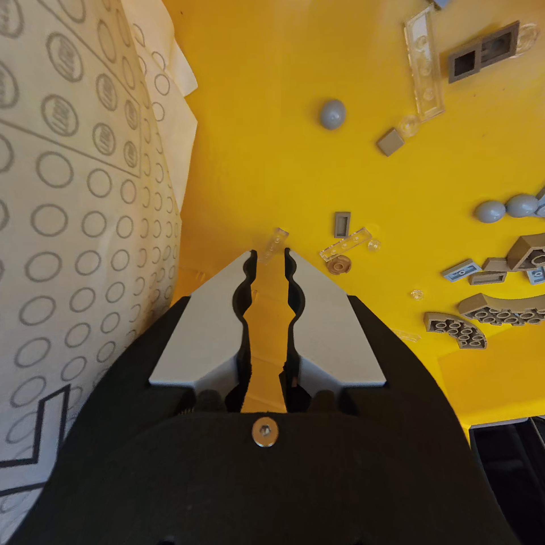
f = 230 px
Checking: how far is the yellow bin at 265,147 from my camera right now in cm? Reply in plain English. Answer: Its depth is about 11 centimeters.
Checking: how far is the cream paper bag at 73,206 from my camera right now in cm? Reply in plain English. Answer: Its depth is about 5 centimeters.
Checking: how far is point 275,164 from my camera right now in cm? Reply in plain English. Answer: Its depth is about 12 centimeters.
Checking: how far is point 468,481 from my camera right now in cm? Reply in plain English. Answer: Its depth is about 5 centimeters.
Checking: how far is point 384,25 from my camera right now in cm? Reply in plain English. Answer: Its depth is about 8 centimeters.
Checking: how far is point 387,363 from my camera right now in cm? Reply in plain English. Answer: Its depth is about 7 centimeters.
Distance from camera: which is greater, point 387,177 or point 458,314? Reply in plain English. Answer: Point 458,314 is the farther one.
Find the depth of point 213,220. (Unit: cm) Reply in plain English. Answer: The depth is 15 centimeters.
